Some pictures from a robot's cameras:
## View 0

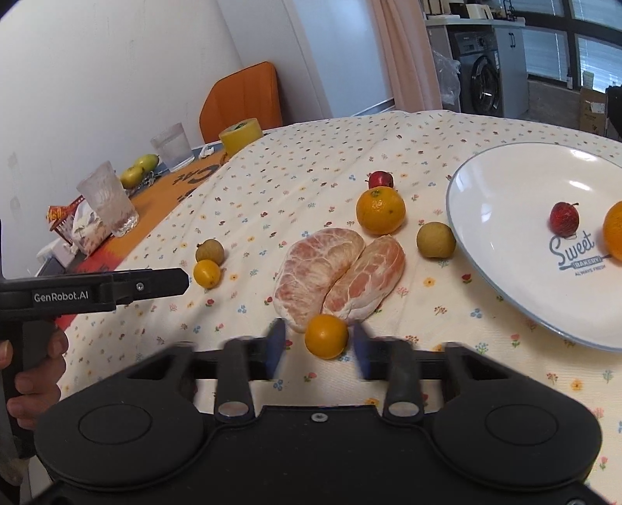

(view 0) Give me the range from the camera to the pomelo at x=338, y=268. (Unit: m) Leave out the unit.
0.204
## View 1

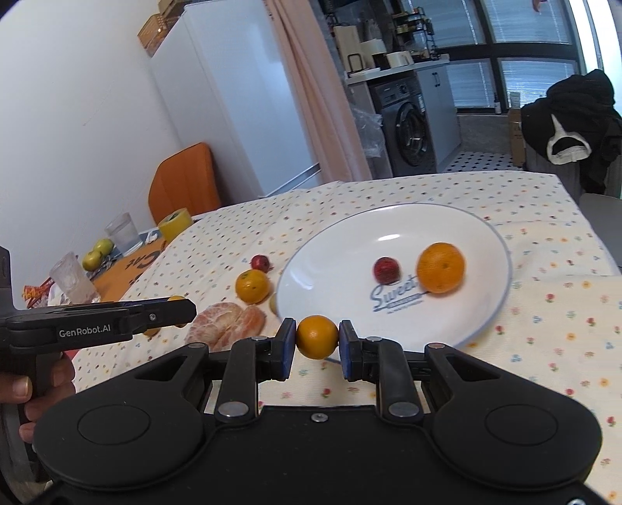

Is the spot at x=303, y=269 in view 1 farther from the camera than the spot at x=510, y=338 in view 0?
Yep.
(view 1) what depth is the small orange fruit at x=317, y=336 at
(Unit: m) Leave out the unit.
0.125
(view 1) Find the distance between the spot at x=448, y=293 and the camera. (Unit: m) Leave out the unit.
0.234
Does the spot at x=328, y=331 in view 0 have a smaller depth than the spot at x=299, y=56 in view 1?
Yep.
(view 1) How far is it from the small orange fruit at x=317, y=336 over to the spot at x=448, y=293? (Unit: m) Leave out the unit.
0.157
